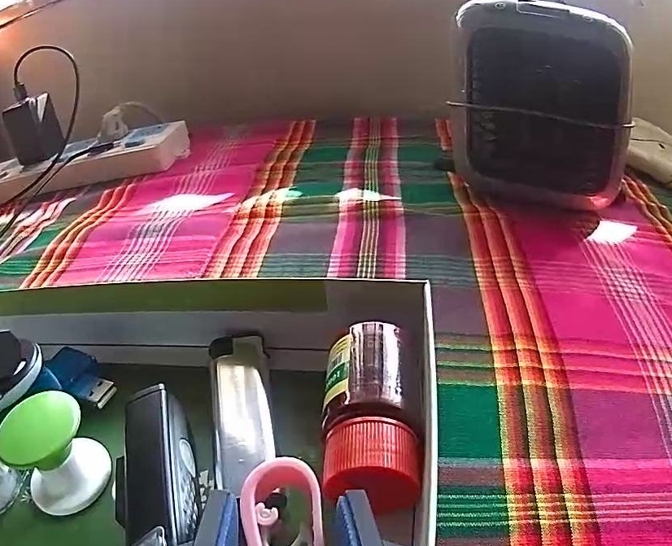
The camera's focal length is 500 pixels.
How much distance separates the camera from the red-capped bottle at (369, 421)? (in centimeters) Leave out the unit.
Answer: 13.3
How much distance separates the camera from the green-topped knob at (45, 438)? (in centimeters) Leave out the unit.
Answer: 13.2
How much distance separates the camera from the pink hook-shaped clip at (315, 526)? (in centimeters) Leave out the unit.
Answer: 11.4
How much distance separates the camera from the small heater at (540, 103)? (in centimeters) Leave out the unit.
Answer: 27.6
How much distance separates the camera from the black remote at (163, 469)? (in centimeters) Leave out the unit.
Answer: 12.5
